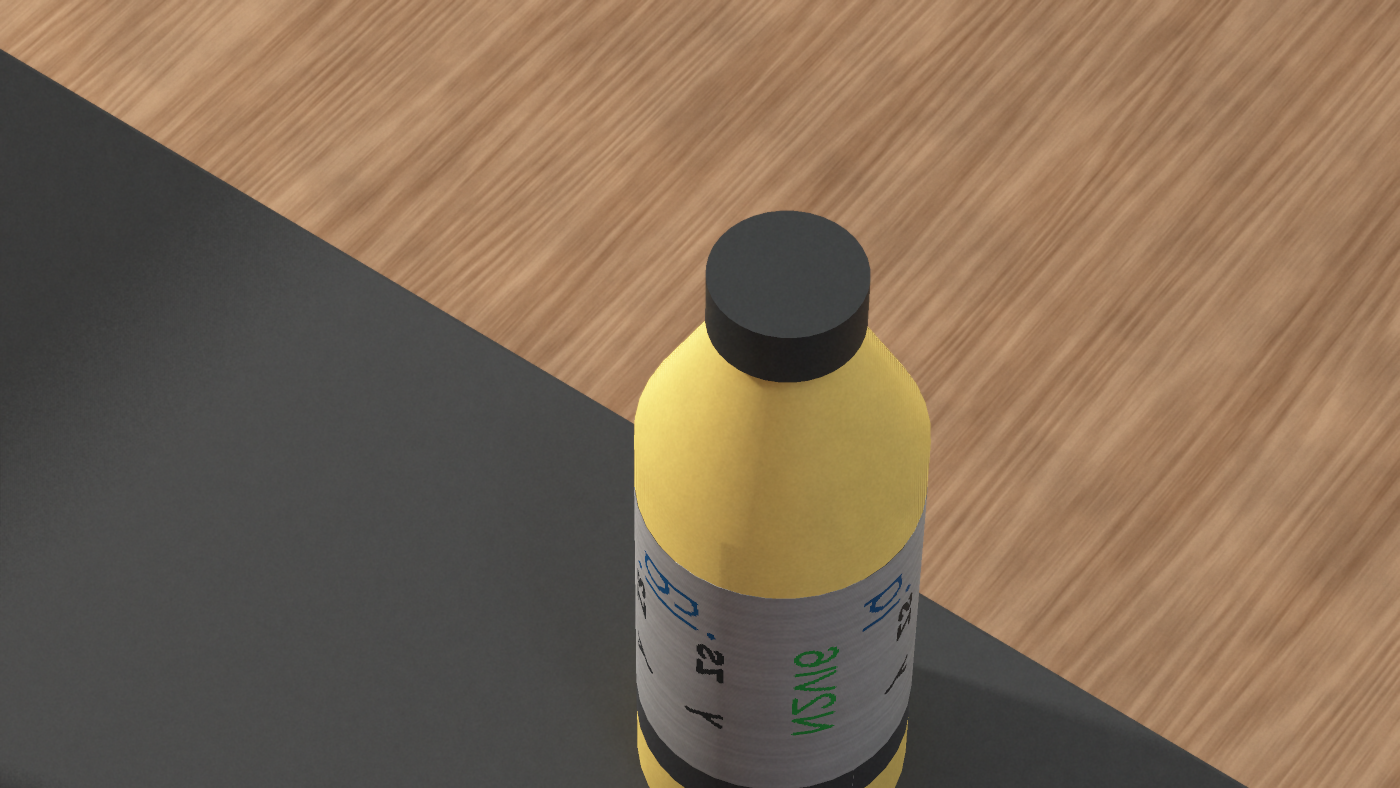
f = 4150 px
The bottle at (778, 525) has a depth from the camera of 770 millimeters.
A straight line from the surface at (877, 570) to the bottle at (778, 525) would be 28 millimeters long.
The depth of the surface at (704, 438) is 769 millimeters.
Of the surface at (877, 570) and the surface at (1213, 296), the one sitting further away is the surface at (1213, 296).
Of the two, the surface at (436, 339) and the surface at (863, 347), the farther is the surface at (436, 339).
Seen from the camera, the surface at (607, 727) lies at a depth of 876 millimeters.
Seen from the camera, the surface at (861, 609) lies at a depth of 795 millimeters.
